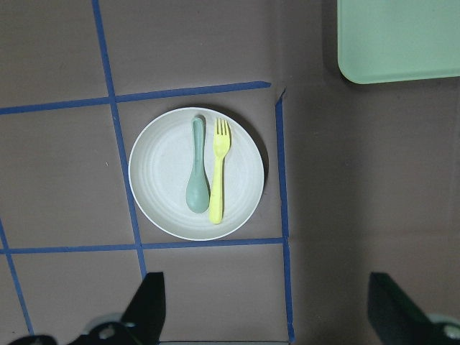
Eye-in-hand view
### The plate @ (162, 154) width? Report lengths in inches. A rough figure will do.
About 8 in

